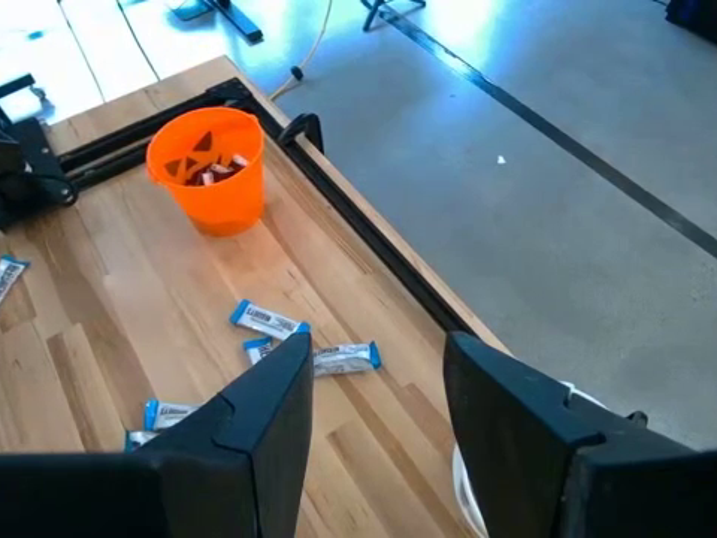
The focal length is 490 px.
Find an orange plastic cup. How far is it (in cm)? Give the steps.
Pixel: (215, 133)
Opposite edges: (205, 108), (205, 232)
Apparent span = 232 − 108 = 124 px
Actual span ≈ 16.8 cm
Distance = focal length × actual span / apparent span = 490 × 16.8 / 124 = 66.4 cm
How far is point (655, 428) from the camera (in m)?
1.336
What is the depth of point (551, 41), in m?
2.372
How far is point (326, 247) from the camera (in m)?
0.657
